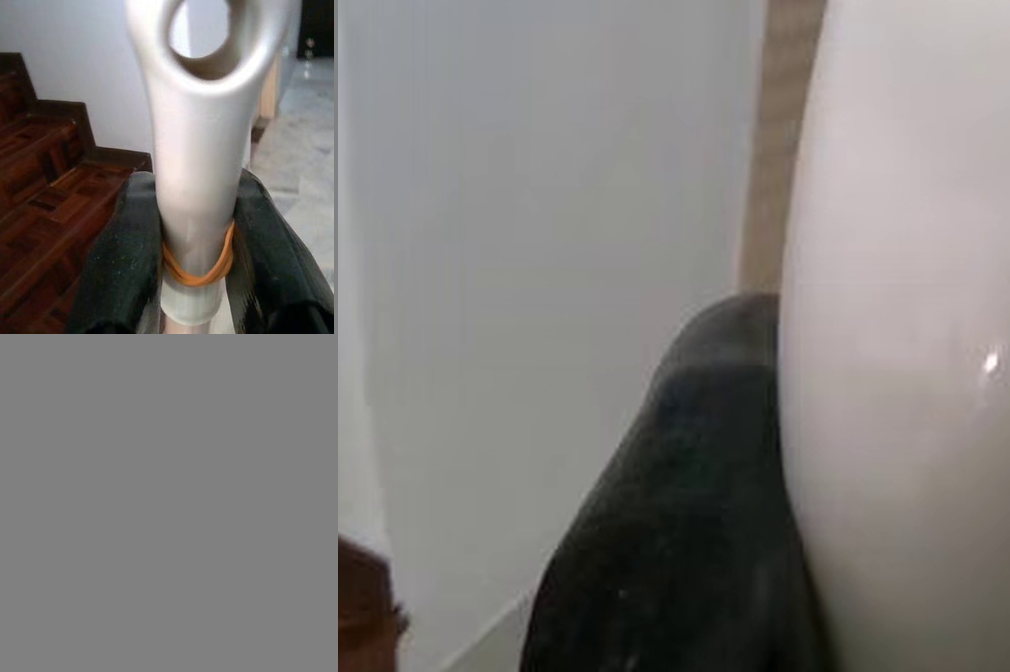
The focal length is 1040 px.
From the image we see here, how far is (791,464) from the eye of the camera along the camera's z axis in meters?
0.063

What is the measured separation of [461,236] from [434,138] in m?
0.085

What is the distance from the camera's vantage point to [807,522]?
62mm

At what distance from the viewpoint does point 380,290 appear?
0.815 meters

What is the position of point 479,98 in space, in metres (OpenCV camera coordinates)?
(-0.148, -0.186, 0.839)

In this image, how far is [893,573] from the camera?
6.0cm

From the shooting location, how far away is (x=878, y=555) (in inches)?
2.34

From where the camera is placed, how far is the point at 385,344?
32.65 inches

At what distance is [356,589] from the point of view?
3.007 feet

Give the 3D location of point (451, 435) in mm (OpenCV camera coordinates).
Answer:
(-187, 86, 921)

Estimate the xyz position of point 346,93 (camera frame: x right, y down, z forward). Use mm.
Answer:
(-224, -169, 758)

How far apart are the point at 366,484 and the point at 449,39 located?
357mm

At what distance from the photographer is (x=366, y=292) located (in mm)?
808

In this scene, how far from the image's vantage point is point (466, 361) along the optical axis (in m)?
0.909
